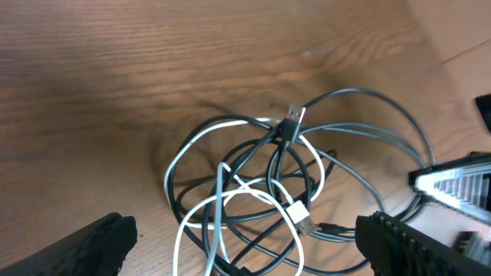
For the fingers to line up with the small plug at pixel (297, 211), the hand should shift 4.6 cm right.
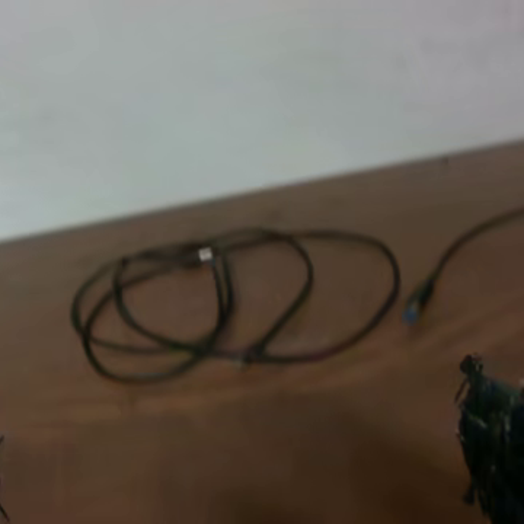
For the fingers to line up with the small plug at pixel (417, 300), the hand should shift 16.2 cm right.
